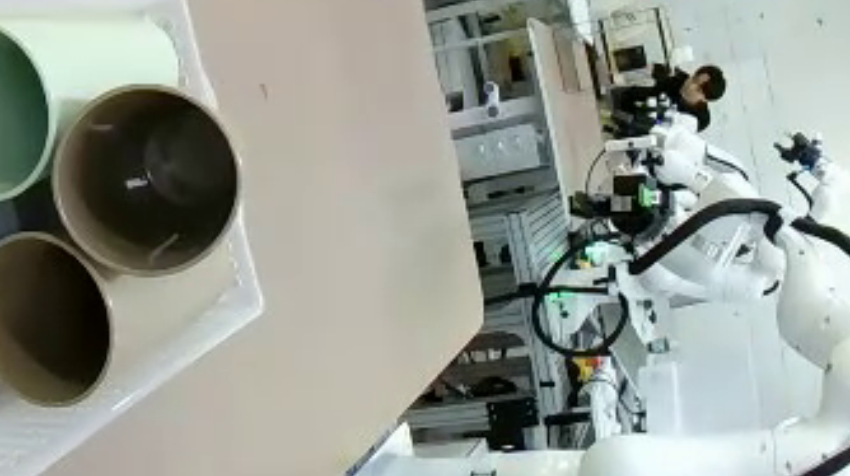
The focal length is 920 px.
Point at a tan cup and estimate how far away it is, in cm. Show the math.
Position in the image: (146, 169)
Endpoints: (145, 87), (145, 276)
Size in pixels = 276 - 87 = 189 px
True size ≈ 8.9 cm
Depth = focal length * true size / size in pixels = 920 * 8.9 / 189 = 43.3 cm
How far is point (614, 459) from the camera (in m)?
1.133
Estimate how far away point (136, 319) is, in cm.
48.3
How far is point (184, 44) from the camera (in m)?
0.560
